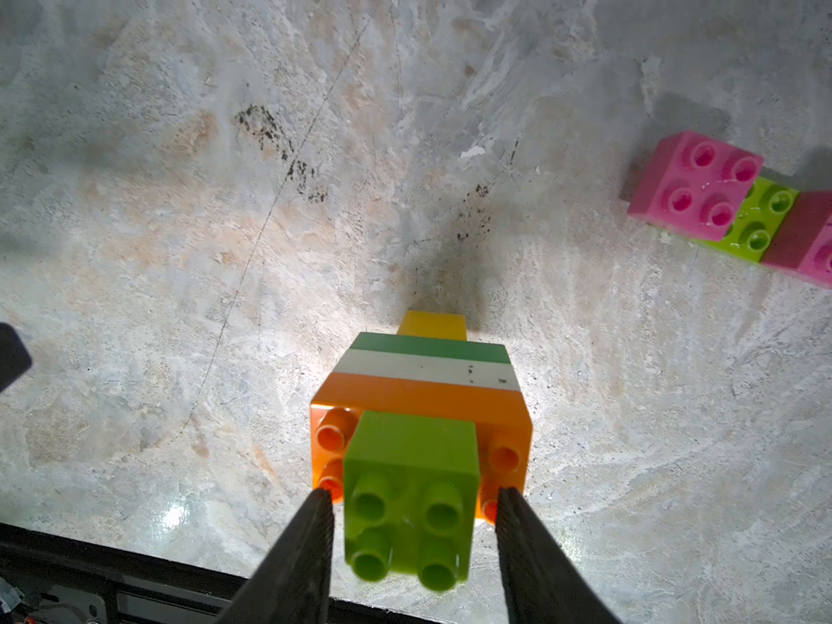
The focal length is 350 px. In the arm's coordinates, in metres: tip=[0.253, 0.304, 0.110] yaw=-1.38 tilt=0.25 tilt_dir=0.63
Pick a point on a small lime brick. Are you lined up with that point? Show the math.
Small lime brick: pixel (408, 481)
Going straight down, the gripper lands at: (412, 508)
Offset right in the picture ~ 0.001 m
Offset up in the picture ~ 0.017 m
Picture right, in the arm's axes = (cos(yaw), sin(yaw)) = (cos(-1.38), sin(-1.38)) = (0.190, -0.982)
Picture up, in the arm's axes = (-sin(yaw), cos(yaw)) = (0.982, 0.190)
Move = offset right * picture right + offset up * picture up = 0.001 * (0.190, -0.982) + 0.017 * (0.982, 0.190) = (0.017, 0.002) m
New position = tip + move = (0.253, 0.304) + (0.017, 0.002) = (0.270, 0.306) m
Distance to move = sqrt(0.017**2 + 0.002**2) = 0.017 m
Lined up (within 0.02 m)? 0.017 < 0.02, so yes
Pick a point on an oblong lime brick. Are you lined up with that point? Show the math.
Oblong lime brick: pixel (761, 216)
Going straight down, the gripper lands at: (412, 508)
Offset right in the picture ~ 0.146 m
Offset up in the picture ~ 0.073 m
Picture right, in the arm's axes = (cos(yaw), sin(yaw)) = (cos(-1.38), sin(-1.38)) = (0.190, -0.982)
Picture up, in the arm's axes = (-sin(yaw), cos(yaw)) = (0.982, 0.190)
Move = offset right * picture right + offset up * picture up = 0.146 * (0.190, -0.982) + 0.073 * (0.982, 0.190) = (0.099, -0.130) m
New position = tip + move = (0.253, 0.304) + (0.099, -0.130) = (0.352, 0.174) m
Distance to move = sqrt(0.099**2 + (-0.130)**2) = 0.163 m
Lined up (within 0.02 m)? 0.163 >= 0.02, so no
